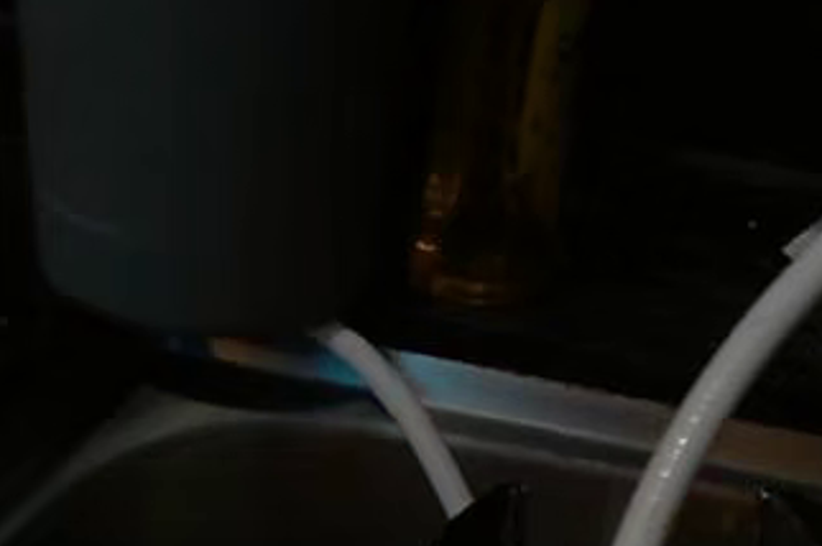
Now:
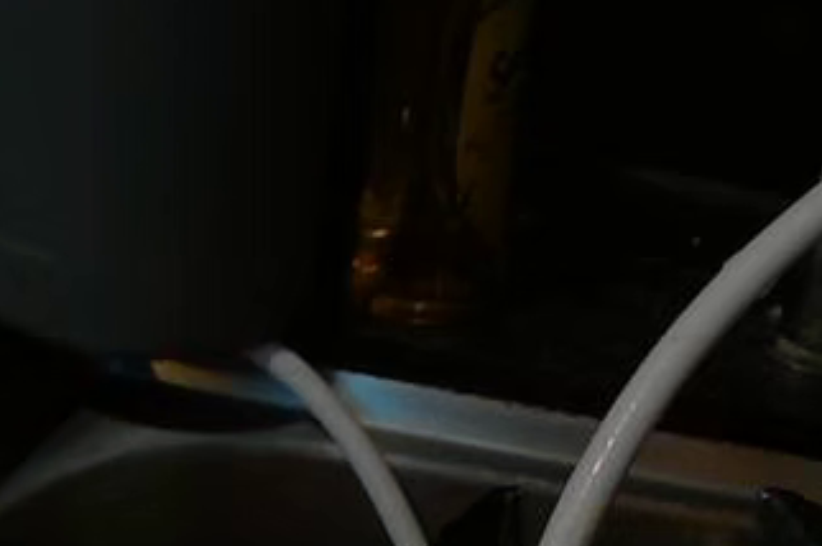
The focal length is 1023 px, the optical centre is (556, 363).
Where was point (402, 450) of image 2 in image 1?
[461, 430]
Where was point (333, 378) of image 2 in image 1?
[394, 358]
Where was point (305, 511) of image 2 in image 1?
[364, 490]
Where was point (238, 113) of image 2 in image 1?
[309, 89]
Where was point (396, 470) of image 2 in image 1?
[455, 450]
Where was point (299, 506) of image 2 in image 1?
[359, 485]
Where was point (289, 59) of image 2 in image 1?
[360, 36]
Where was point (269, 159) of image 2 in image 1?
[337, 136]
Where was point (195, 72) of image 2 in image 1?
[268, 47]
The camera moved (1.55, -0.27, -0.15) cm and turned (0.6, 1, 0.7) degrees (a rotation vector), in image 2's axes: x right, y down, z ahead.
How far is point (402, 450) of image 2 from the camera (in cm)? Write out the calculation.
Same point in image 1: (461, 430)
Lens distortion: small
With the camera's turn undone = (461, 430) rotated by (-0.6, -1, -0.7) degrees = (444, 442)
Disparity in x = 444 − 402 = 42 px
Pixels from centre = 444 − 556 = -112 px
Depth = (focal length × move right − pixels from centre × move ahead) / disparity = (1023 × 1.55 − (-112) × (-0.15)) / 42 = (1585.65 − 16.8) / 42 = 1568.85 / 42 = 37.4 cm
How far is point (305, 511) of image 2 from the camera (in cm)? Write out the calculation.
Same point in image 1: (364, 490)
Lens distortion: small
With the camera's turn undone = (364, 490) rotated by (-0.6, -1, -0.7) degrees = (347, 504)
Disparity in x = 347 − 305 = 42 px
Pixels from centre = 347 − 556 = -209 px
Depth = (focal length × move right − pixels from centre × move ahead) / disparity = (1023 × 1.55 − (-209) × (-0.15)) / 42 = (1585.65 − 31.35) / 42 = 1554.3 / 42 = 37.0 cm
